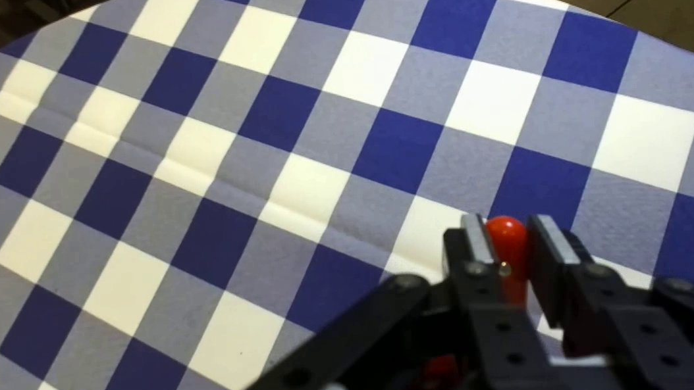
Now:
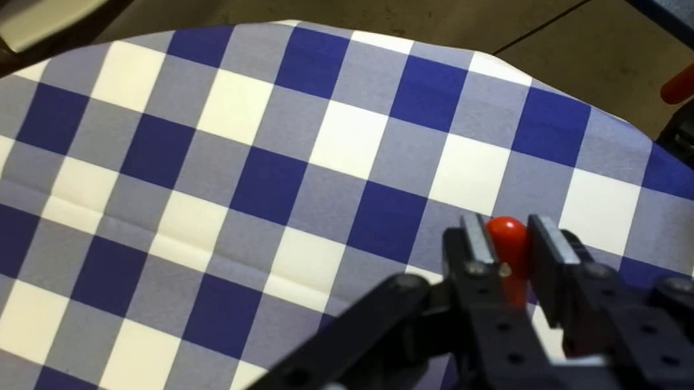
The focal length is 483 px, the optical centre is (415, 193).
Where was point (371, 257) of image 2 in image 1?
[377, 186]
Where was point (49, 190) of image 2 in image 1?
[76, 116]
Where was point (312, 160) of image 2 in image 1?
[326, 88]
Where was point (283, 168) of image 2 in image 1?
[295, 96]
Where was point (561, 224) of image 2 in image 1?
[598, 155]
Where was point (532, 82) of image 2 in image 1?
[568, 7]
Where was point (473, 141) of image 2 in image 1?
[499, 67]
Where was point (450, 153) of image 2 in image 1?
[473, 80]
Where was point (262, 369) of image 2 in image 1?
[245, 302]
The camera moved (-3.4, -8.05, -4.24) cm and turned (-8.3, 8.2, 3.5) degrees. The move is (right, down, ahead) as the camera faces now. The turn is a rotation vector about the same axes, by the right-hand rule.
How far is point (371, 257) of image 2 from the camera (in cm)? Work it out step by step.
In image 1: (377, 186)
Lens distortion: small
With the camera's turn undone = (377, 186) rotated by (8.3, -8.2, -3.5) degrees = (303, 119)
Parallax in y = 119 - 257 = -138 px
Pixels from centre = 119 - 193 = -74 px
Depth = (focal length * move down - pixels from centre * move ahead) / parallax = (483 * (-8.05) - (-74) * (-4.24)) / (-138) = (-3888.15 - 313.76) / (-138) = -4201.91 / (-138) = 30.4 cm
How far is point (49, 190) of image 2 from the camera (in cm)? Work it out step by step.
In image 1: (76, 116)
Lens distortion: small
With the camera's turn undone = (76, 116) rotated by (8.3, -8.2, -3.5) degrees = (-62, 54)
Parallax in y = 54 - 190 = -136 px
Pixels from centre = 54 - 193 = -139 px
Depth = (focal length * move down - pixels from centre * move ahead) / parallax = (483 * (-8.05) - (-139) * (-4.24)) / (-136) = (-3888.15 - 589.36) / (-136) = -4477.51 / (-136) = 32.9 cm
